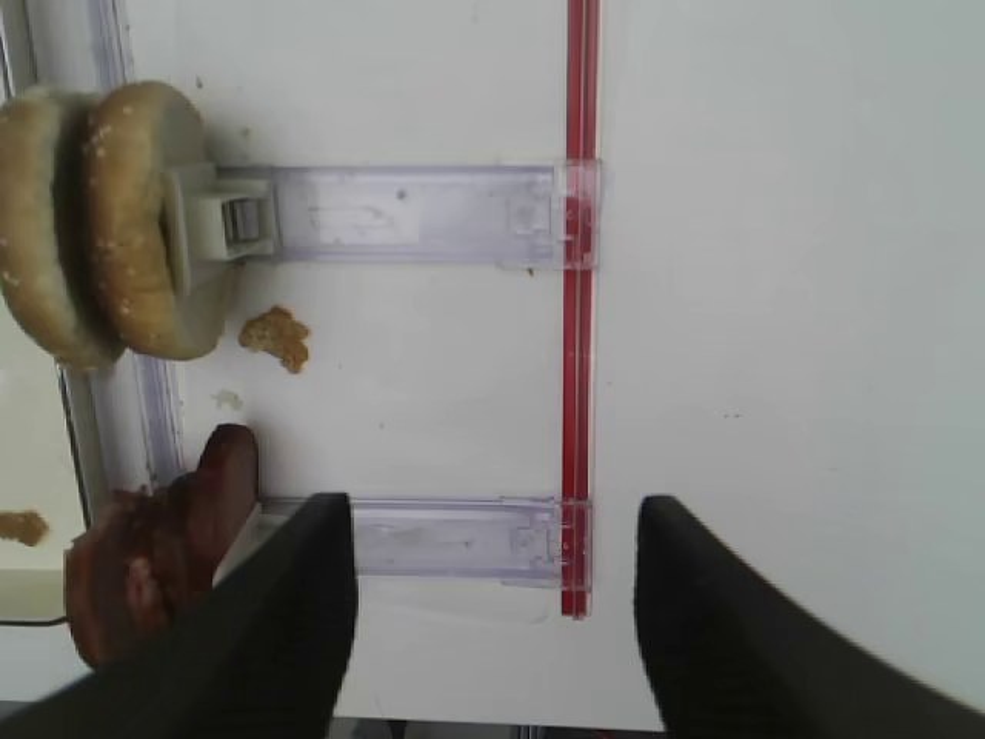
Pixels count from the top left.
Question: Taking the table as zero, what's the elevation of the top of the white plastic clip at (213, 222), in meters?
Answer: 0.062 meters

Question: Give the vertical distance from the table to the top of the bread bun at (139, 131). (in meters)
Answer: 0.079 meters

